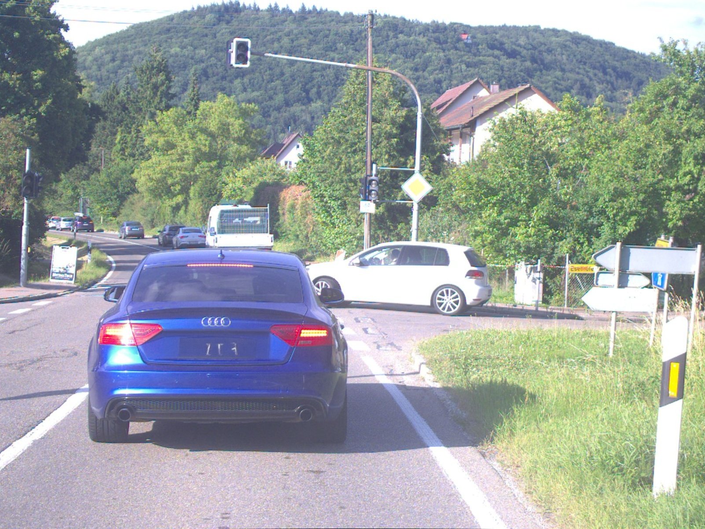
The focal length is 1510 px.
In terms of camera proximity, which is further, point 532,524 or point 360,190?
point 360,190

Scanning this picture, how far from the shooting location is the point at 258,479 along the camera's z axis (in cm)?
933

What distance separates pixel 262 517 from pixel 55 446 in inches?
116

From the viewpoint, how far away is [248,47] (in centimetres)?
3863

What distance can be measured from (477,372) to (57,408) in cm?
512

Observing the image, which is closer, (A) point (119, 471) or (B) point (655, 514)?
(B) point (655, 514)

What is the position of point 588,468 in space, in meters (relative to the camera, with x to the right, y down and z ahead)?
(1.39, 1.20, 8.95)

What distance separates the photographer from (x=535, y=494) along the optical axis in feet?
29.1

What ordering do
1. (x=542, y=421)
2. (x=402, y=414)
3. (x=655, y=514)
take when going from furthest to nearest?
(x=402, y=414) > (x=542, y=421) > (x=655, y=514)

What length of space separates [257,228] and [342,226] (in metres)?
11.4

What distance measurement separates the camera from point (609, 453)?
29.7ft

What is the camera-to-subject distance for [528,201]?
36686 millimetres

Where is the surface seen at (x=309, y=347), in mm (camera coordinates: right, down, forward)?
(-282, 538, 9894)

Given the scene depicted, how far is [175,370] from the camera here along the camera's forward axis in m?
9.77

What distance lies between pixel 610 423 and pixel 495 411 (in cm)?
247

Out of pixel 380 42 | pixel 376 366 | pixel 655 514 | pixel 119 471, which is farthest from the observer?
pixel 380 42

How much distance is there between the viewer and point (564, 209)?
1391 inches

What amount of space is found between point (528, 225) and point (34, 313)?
41.3ft

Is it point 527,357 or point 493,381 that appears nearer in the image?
point 493,381

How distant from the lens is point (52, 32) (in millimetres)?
78429

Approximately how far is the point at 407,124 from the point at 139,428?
51.9 meters

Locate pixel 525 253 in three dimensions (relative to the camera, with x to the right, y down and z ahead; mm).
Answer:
(4081, -257, 35619)

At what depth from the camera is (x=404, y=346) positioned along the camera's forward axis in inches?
820
